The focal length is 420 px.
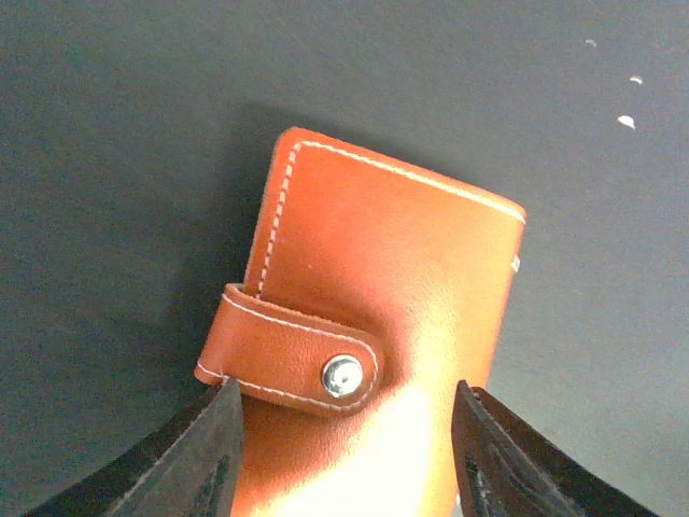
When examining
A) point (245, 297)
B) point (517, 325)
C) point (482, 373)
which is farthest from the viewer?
point (517, 325)

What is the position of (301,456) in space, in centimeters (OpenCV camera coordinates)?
(-1.0, 4.5, 9.8)

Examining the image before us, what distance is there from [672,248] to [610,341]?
57 mm

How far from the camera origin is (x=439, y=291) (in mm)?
105

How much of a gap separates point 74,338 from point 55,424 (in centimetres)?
1.9

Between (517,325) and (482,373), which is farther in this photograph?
(517,325)

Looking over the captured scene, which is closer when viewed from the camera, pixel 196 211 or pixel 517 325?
pixel 196 211

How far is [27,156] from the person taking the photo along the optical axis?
8.5 centimetres

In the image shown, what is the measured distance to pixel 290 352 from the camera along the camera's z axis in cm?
9.2

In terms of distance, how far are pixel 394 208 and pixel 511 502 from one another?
64 millimetres

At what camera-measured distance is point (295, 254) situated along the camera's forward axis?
0.10 metres

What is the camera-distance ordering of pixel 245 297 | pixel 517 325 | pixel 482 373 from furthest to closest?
pixel 517 325
pixel 482 373
pixel 245 297

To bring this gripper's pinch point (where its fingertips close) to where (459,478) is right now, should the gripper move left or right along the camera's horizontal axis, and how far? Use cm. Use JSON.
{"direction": "right", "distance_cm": 2.4}

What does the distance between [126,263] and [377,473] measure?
0.08m

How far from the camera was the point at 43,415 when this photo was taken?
3.55 inches

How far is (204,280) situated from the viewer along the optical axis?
102mm

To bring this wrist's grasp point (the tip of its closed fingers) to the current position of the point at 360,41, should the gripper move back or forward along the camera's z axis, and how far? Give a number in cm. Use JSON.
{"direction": "forward", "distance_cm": 1.9}

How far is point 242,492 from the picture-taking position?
0.10 meters

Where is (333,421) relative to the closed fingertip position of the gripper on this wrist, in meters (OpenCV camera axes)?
(-0.004, 0.004, 0.003)

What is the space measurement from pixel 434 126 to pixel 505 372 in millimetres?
89

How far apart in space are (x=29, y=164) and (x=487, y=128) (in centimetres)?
12.5

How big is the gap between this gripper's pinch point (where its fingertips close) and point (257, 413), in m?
0.02

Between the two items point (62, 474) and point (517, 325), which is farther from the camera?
point (517, 325)

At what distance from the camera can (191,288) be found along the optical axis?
0.332ft

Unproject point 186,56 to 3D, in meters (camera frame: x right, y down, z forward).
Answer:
(-0.036, -0.047, 0.096)

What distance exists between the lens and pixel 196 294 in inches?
4.01

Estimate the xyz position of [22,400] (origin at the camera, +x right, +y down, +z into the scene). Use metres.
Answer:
(-0.068, 0.029, 0.088)
